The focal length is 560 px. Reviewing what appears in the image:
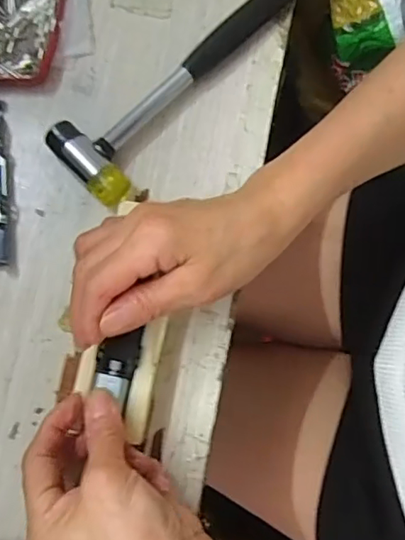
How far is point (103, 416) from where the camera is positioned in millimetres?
306

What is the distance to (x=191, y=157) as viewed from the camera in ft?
1.216

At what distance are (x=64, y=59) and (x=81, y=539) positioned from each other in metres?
0.298

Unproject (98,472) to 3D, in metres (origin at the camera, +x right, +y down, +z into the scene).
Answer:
(-0.050, 0.096, 0.274)

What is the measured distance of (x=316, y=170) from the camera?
292 mm

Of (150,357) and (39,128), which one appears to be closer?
(150,357)

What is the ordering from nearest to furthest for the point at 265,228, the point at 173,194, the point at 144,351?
the point at 265,228
the point at 144,351
the point at 173,194

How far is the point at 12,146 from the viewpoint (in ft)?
1.234

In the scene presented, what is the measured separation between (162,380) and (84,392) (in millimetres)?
50

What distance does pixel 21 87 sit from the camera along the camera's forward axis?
0.377m

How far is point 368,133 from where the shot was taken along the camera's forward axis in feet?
0.995

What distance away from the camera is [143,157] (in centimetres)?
37.1

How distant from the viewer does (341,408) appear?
46.0cm

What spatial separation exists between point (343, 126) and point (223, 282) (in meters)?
0.110

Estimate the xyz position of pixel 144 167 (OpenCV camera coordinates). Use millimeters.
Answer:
(-39, -69, 370)

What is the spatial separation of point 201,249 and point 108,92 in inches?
6.69

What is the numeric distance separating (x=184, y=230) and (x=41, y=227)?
0.138 m

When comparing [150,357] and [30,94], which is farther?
[30,94]

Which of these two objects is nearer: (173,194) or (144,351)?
(144,351)

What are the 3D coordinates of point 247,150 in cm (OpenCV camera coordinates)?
(3.0, -8.0, 36.9)

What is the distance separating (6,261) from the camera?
36.0 cm

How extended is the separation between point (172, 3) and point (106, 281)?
23.0 centimetres

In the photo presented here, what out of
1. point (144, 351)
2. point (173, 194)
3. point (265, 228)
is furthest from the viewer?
point (173, 194)
